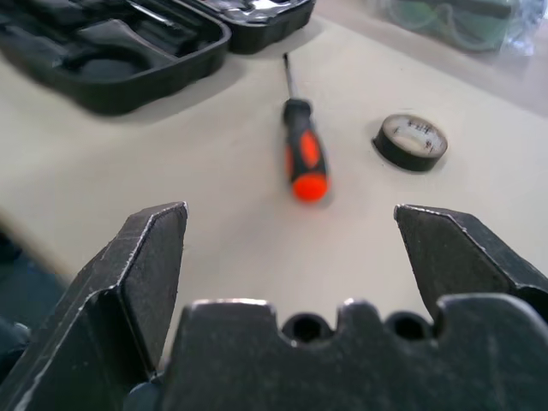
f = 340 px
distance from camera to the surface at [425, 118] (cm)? 29.2cm.
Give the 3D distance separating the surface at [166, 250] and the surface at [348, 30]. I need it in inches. 16.1in.
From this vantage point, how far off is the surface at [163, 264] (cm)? 7.6cm.
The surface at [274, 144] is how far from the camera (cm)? 24.0cm.
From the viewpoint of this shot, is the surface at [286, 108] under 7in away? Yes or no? No.
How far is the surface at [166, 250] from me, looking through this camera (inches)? 3.2in.
